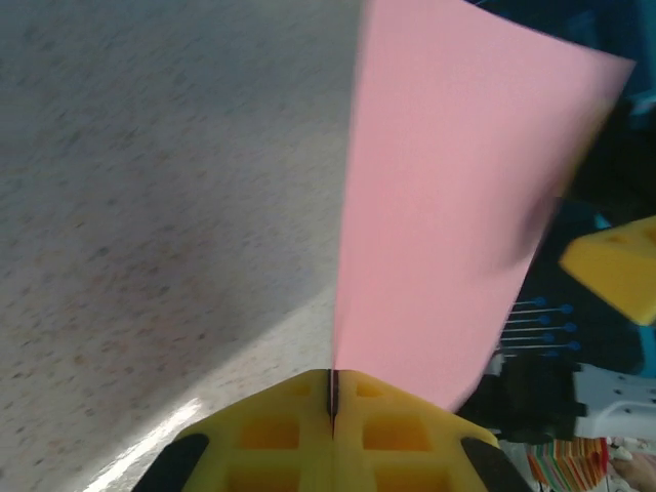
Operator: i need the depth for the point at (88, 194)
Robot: From the lens, the point at (88, 194) is about 19.7 cm away.
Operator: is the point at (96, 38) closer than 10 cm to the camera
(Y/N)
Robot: N
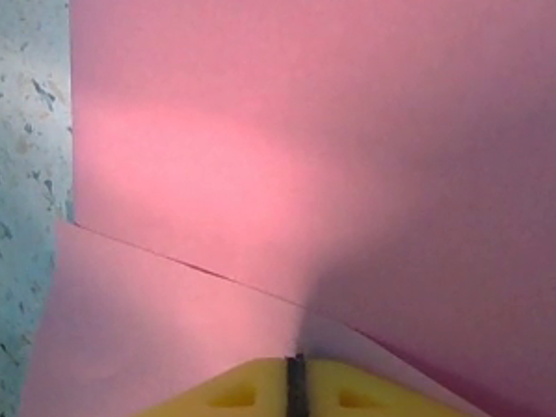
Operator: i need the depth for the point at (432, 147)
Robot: From the lens, the point at (432, 147) is about 7.5 cm away.
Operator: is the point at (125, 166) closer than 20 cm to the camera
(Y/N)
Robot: Y
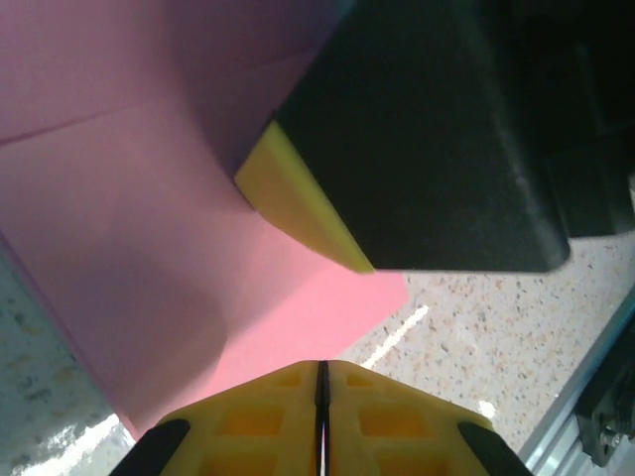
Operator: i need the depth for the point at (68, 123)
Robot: From the lens, the point at (68, 123) is about 7.9 cm away.
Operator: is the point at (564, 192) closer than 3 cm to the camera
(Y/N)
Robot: N
